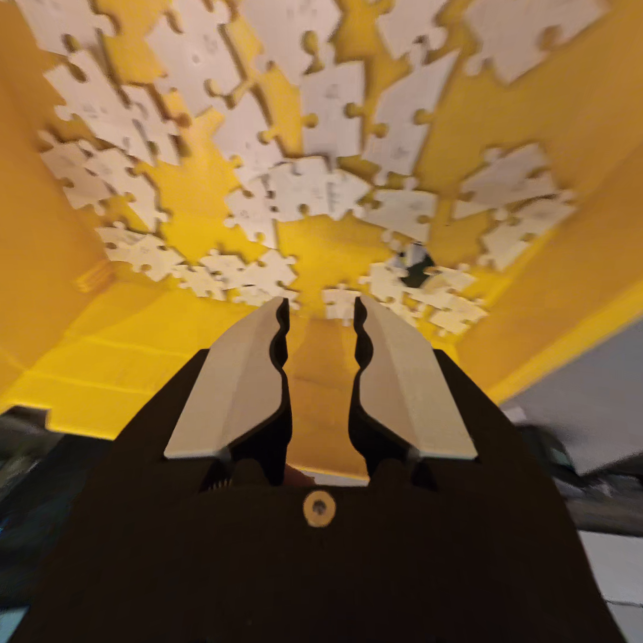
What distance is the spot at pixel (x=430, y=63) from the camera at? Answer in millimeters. Somewhere near 96 mm.
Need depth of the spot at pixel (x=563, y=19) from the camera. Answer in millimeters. Roughly 85 mm.
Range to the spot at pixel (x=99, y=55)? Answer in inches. 4.1 in from the camera.
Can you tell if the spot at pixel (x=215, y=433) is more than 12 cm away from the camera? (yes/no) No
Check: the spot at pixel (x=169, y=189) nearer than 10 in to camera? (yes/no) Yes
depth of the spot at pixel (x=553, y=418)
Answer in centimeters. 29.9 cm.
